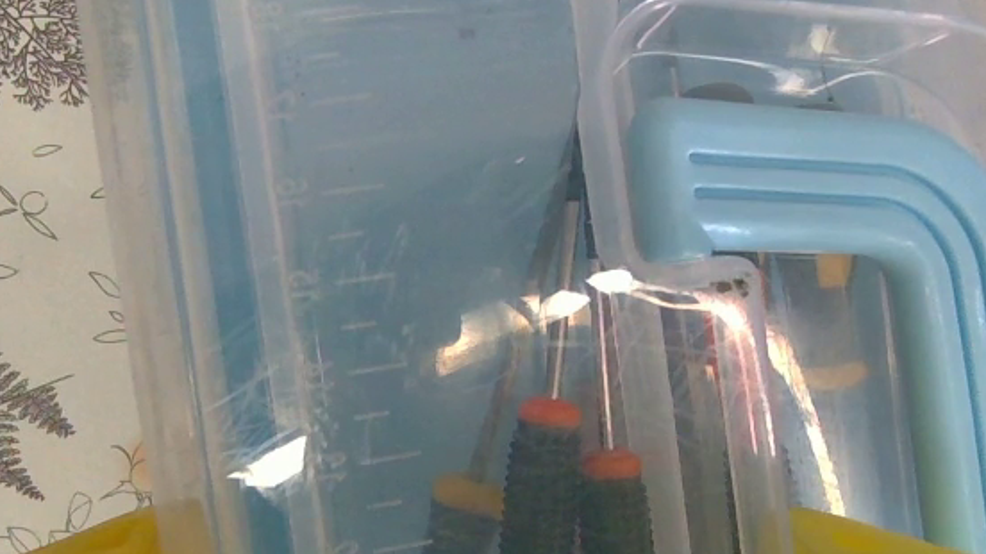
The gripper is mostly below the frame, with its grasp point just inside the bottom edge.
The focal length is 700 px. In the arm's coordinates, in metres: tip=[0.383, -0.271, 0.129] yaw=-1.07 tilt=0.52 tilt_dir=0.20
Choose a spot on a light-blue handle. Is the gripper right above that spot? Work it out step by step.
Light-blue handle: at (727, 177)
Spot straight below the gripper: (428, 424)
Error right in the picture ≈ 0.029 m
Error up in the picture ≈ 0.048 m
Picture right, in the arm's axes = (cos(yaw), sin(yaw)) = (cos(-1.07), sin(-1.07)) = (0.480, -0.877)
Picture up, in the arm's axes = (-sin(yaw), cos(yaw)) = (0.877, 0.480)
Move = error right × picture right + error up × picture up = 0.029 × (0.480, -0.877) + 0.048 × (0.877, 0.480) = (0.056, -0.002) m
Target = tip + move = (0.383, -0.271) + (0.056, -0.002) = (0.439, -0.273) m
Length of the move = √(0.056² + (-0.002)²) = 0.056 m
Lined up (within 0.02 m)? 0.056 ≥ 0.02, so no
